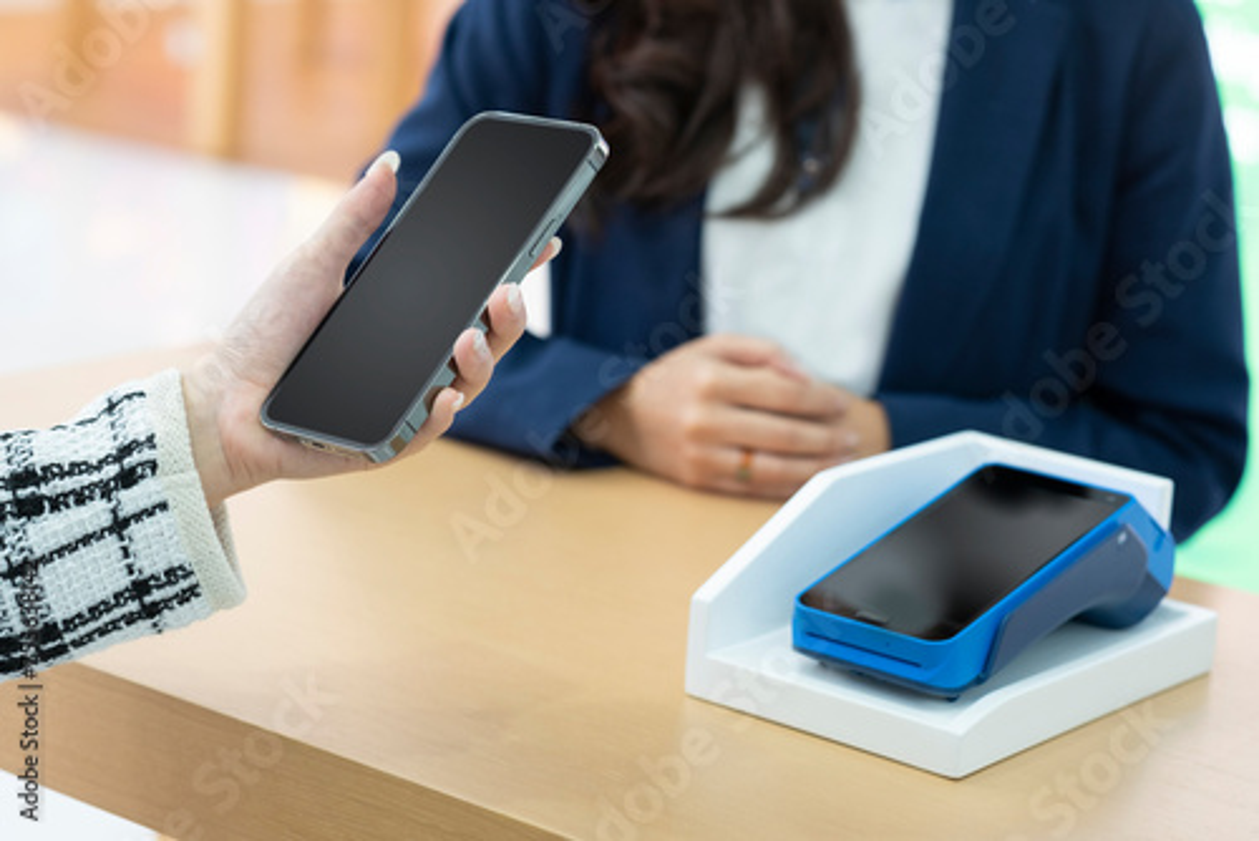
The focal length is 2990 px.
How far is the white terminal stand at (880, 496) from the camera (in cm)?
114.3
